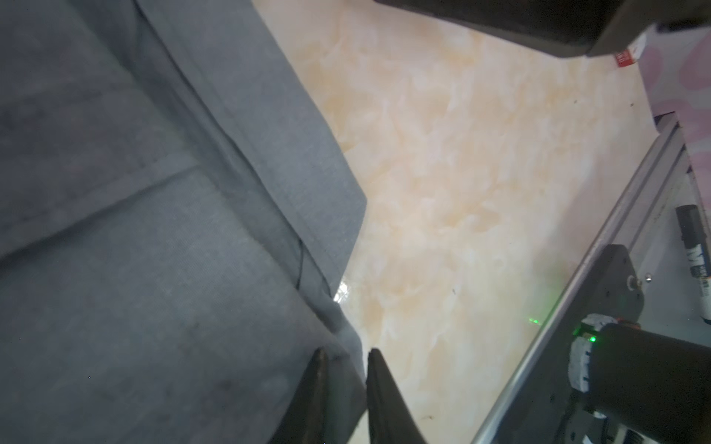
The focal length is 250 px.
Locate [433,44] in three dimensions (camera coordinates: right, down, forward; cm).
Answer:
(5.3, -10.1, 15.1)

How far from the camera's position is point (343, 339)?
0.361 ft

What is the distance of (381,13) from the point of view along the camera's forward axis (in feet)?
0.45

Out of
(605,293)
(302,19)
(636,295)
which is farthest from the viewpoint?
(636,295)

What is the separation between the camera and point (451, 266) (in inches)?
6.08

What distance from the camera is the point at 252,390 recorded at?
8.8cm

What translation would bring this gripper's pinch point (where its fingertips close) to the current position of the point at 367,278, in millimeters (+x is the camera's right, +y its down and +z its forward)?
(12, -23, 37)

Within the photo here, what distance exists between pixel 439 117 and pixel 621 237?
23.7 cm

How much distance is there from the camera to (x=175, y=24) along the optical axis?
89 millimetres

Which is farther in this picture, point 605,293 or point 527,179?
point 605,293

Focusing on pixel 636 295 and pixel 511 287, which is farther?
pixel 636 295

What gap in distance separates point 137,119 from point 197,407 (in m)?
0.09

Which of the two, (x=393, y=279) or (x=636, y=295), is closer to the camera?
(x=393, y=279)

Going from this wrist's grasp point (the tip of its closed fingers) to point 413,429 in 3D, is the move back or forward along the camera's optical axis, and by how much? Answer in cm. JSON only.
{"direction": "back", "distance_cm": 3.5}

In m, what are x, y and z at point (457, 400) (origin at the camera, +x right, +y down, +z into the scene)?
(0.069, 0.104, 0.155)

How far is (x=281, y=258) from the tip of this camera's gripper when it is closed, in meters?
0.05

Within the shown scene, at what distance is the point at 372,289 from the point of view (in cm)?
13.2

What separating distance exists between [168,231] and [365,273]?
8.7cm

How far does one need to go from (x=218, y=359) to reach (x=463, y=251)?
14.2 cm

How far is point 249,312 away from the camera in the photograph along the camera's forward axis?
3.57 inches

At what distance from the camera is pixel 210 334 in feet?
0.28

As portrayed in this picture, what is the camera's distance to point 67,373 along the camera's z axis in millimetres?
73

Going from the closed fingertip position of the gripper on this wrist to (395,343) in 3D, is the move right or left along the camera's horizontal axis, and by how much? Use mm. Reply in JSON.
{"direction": "right", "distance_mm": 28}

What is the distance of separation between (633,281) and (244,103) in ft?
1.11

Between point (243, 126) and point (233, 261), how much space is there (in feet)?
0.16

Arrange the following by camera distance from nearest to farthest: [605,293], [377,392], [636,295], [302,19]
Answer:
[377,392], [302,19], [605,293], [636,295]

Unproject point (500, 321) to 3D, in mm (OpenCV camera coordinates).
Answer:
(106, 64, 171)
